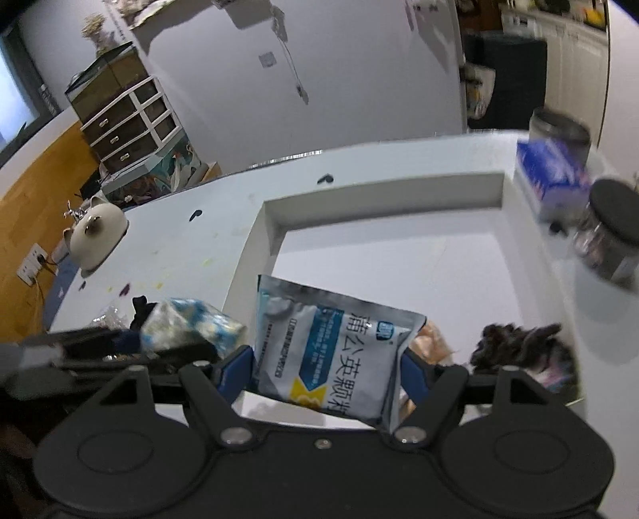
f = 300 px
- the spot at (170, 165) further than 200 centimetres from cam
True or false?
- False
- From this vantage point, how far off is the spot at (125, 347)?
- About 18.5 centimetres
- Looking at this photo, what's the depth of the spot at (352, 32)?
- About 74.4 centimetres
